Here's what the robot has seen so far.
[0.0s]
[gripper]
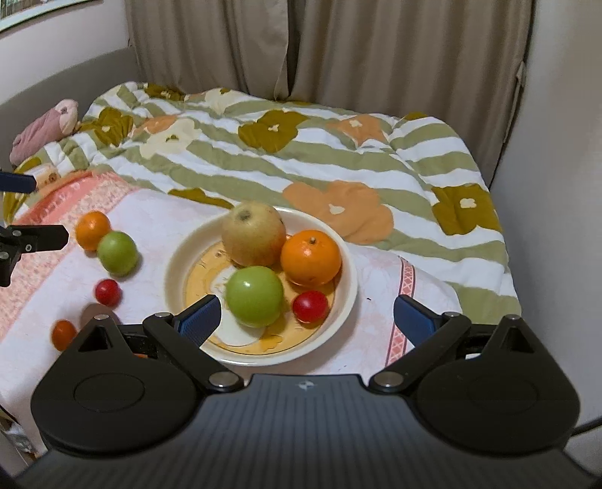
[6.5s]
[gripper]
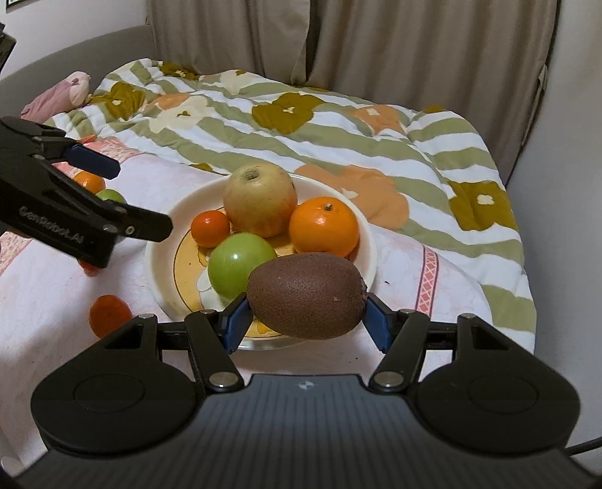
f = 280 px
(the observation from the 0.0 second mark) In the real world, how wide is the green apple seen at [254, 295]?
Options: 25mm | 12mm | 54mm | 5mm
54mm

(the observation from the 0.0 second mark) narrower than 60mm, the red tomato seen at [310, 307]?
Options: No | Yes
Yes

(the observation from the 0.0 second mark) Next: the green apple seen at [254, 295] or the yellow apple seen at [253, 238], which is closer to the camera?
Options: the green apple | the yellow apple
the green apple

